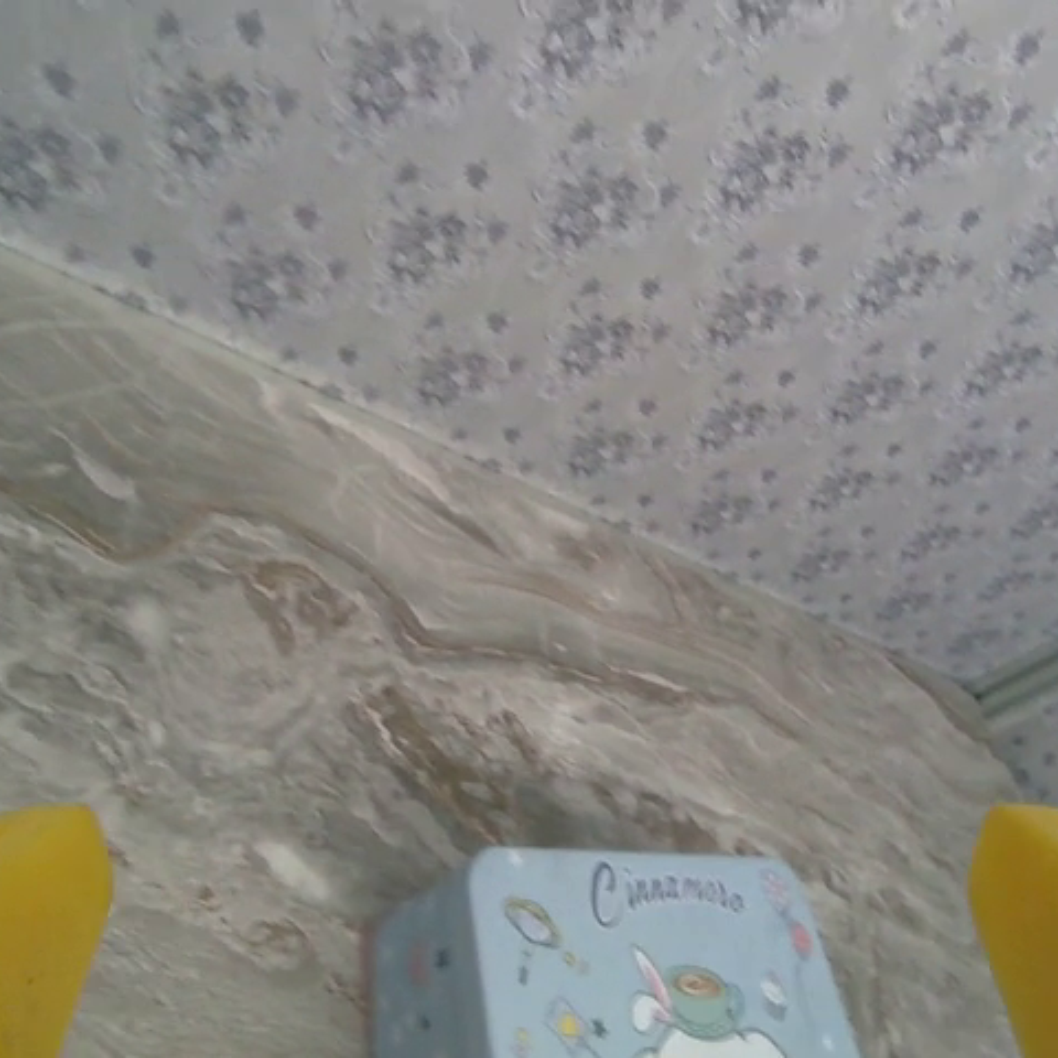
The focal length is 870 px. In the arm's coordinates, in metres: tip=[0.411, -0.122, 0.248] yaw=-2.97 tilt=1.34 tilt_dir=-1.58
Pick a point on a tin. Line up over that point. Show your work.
Tin: pixel (627, 968)
Spot straight below the gripper: below the picture
Error right in the picture ≈ 0.153 m
Error up in the picture ≈ 0.070 m
Picture right, in the arm's axes = (cos(yaw), sin(yaw)) = (cos(-2.97), sin(-2.97)) = (-0.985, -0.171)
Picture up, in the arm's axes = (-sin(yaw), cos(yaw)) = (0.171, -0.985)
Move = error right × picture right + error up × picture up = 0.153 × (-0.985, -0.171) + 0.070 × (0.171, -0.985) = (-0.139, -0.095) m
Goal = tip + move = (0.411, -0.122) + (-0.139, -0.095) = (0.272, -0.217) m
Distance to move = √((-0.139)² + (-0.095)²) = 0.168 m
Lined up before moving (within 0.02 m)? 0.168 ≥ 0.02, so no
